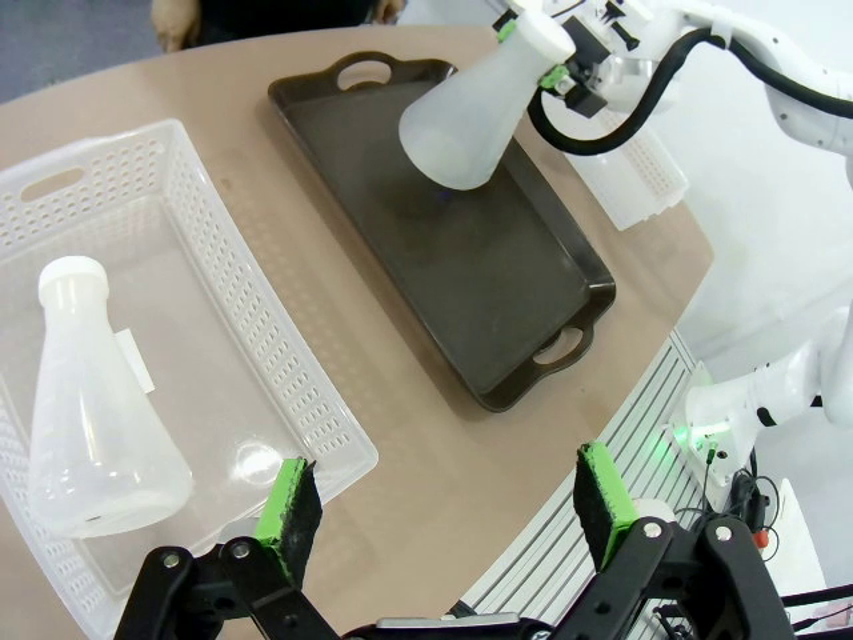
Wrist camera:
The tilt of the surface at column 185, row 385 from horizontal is 1 degree.
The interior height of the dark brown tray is 1.0 inches.
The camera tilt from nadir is 37 degrees.
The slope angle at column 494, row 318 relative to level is 1 degree.
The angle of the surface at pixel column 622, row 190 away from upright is 1 degree.
